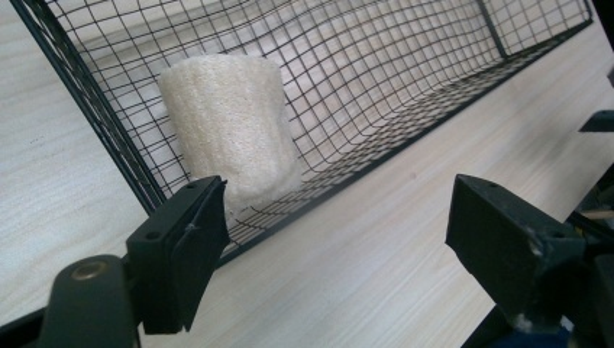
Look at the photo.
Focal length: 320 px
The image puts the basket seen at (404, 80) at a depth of 274 millimeters.
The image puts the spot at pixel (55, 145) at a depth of 173 millimeters.
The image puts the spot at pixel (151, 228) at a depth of 67 millimeters.
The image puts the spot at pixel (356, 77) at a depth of 255 millimeters.
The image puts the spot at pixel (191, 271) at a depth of 73 millimeters.
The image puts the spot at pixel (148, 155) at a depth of 191 millimeters.
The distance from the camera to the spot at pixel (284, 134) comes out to 167 millimeters.
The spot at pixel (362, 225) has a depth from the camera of 246 millimeters.
